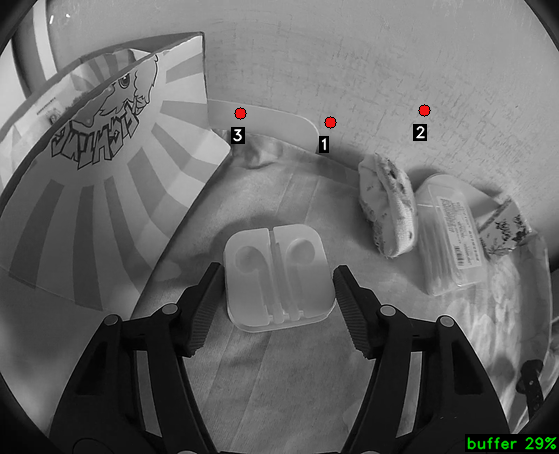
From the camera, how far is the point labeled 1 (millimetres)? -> 195 mm
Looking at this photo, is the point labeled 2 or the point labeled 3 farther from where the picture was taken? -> The point labeled 3
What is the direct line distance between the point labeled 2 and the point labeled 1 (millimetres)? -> 98 mm
